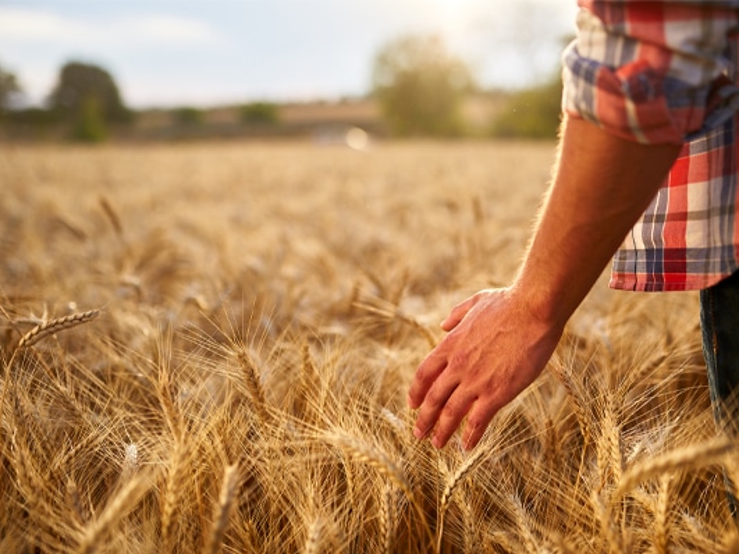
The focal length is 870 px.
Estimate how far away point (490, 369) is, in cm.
79.8
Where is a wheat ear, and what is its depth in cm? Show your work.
Pixel: (674, 462)
Edge pixels: (614, 492), (729, 441)
Span in the image = √((729 - 614)² + (492 - 441)²) = 126 px
True span ≈ 9.5 cm
Distance = focal length · true span / span in the image = 870 · 9.5 / 126 = 65.6 cm
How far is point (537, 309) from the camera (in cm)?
76.7
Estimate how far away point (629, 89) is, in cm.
63.3
